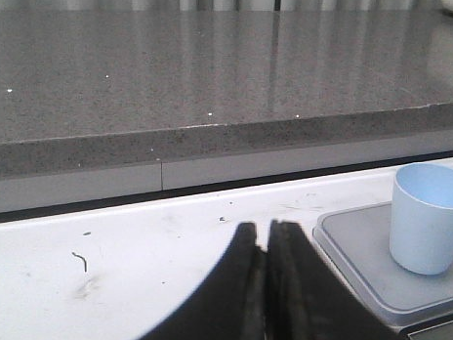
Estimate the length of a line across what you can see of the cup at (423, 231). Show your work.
True size ~ 10.2 cm
Edges: (411, 269), (445, 166)
Size in pixels = sqrt((445 - 411)**2 + (269 - 166)**2) = 108 px
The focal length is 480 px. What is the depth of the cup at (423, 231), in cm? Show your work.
Depth = focal length * true size / size in pixels = 480 * 10.2 / 108 = 45.3 cm
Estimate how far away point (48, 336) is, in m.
0.399
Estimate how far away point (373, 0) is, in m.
1.306
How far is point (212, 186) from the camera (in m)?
0.615
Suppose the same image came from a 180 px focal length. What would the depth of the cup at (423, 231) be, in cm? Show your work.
Depth = focal length * true size / size in pixels = 180 * 10.2 / 108 = 17.0 cm
